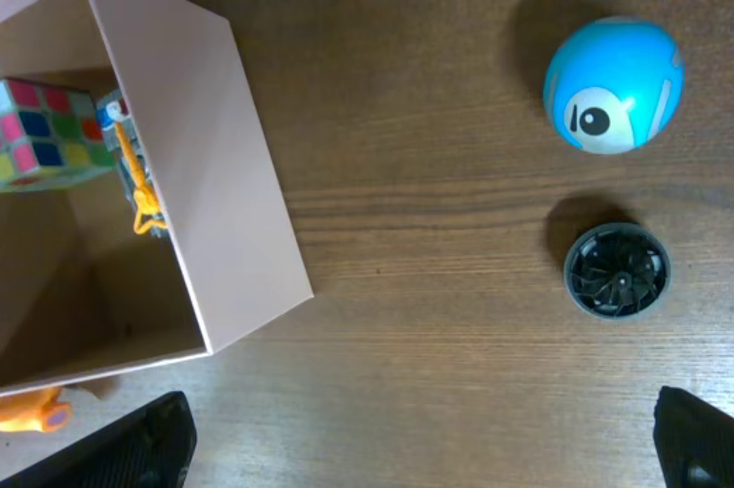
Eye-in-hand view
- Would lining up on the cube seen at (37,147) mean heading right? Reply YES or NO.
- NO
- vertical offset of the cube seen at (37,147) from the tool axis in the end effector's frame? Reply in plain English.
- That's 1.3 cm up, gripper frame.
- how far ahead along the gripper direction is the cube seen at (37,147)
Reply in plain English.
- Around 20.9 cm forward.
